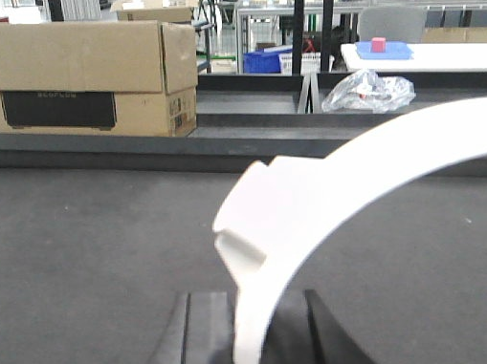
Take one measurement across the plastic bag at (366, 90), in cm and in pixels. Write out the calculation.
Real size ≈ 26.4 cm
Edge pixels: (332, 90), (414, 92)
Size in the image = sqrt((414 - 332)^2 + (92 - 90)^2) = 82 px
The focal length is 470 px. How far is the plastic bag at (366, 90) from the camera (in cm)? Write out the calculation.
Distance = focal length * real size / size in the image = 470 * 26.4 / 82 = 151.3 cm
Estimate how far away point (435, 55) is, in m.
2.103
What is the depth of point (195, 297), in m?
0.110
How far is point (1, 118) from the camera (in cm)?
100.8
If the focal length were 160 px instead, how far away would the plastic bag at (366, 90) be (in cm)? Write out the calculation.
Distance = focal length * real size / size in the image = 160 * 26.4 / 82 = 51.5 cm
